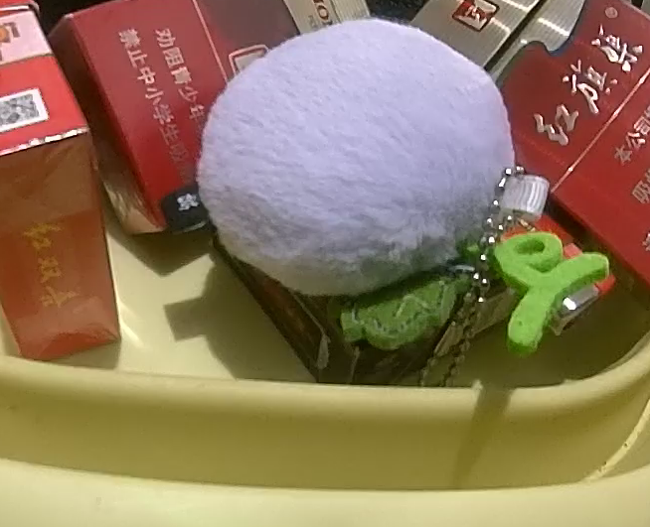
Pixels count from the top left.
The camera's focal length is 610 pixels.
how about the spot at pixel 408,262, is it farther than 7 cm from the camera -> Yes.
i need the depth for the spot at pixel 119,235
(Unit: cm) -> The depth is 13.3 cm.
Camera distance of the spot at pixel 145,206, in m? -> It's 0.117 m away.
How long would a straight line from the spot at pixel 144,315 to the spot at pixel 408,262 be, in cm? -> My estimate is 5.7 cm.
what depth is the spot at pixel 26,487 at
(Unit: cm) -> Somewhere near 5.4 cm.
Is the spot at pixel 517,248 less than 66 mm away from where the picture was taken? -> No.
